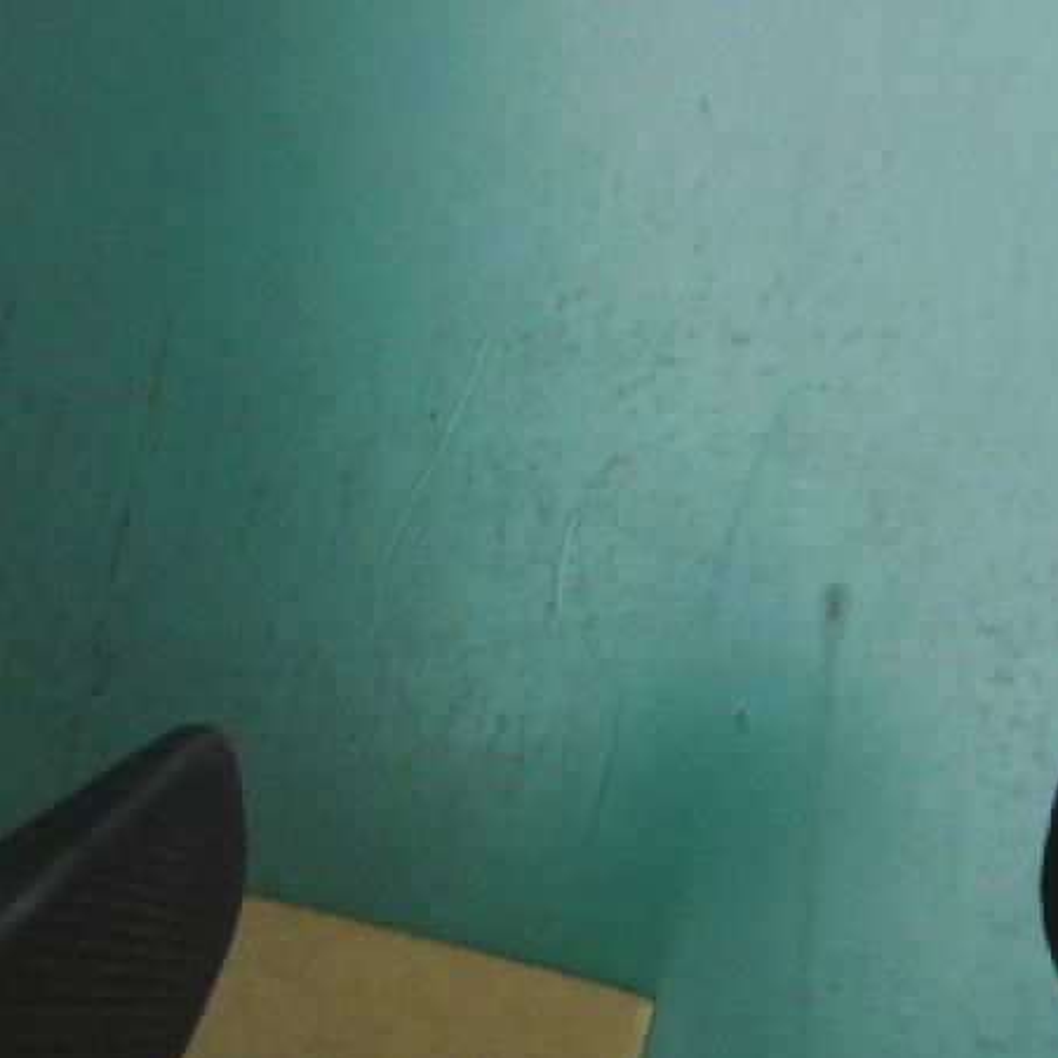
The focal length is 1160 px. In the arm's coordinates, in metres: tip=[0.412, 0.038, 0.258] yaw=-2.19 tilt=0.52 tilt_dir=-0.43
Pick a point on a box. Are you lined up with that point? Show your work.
Box: at (405, 1023)
Spot straight below the gripper: (707, 735)
Error right in the picture ≈ -0.074 m
Error up in the picture ≈ -0.072 m
Picture right, in the arm's axes = (cos(yaw), sin(yaw)) = (cos(-2.19), sin(-2.19)) = (-0.580, -0.814)
Picture up, in the arm's axes = (-sin(yaw), cos(yaw)) = (0.814, -0.580)
Move = error right × picture right + error up × picture up = -0.074 × (-0.580, -0.814) + (-0.072) × (0.814, -0.580) = (-0.016, 0.102) m
New position = tip + move = (0.412, 0.038) + (-0.016, 0.102) = (0.396, 0.140) m
Length of the move = √((-0.016)² + 0.102²) = 0.103 m
Lined up (within 0.02 m)? 0.103 ≥ 0.02, so no
